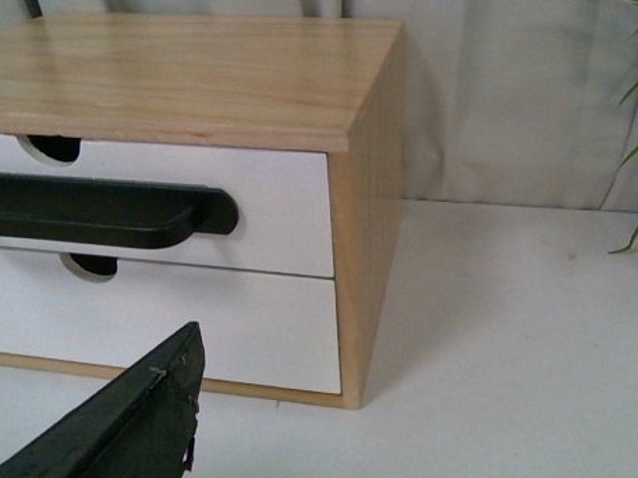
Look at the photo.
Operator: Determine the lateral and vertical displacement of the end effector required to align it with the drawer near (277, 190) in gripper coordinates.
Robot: left 2.4 inches, then down 2.7 inches
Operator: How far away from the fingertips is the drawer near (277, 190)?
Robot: 8.2 inches
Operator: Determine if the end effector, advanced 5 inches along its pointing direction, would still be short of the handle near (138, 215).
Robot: yes
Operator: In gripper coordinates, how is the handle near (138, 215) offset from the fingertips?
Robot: left 5.3 inches, then down 3.1 inches, then forward 7.0 inches
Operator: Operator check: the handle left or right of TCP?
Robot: left
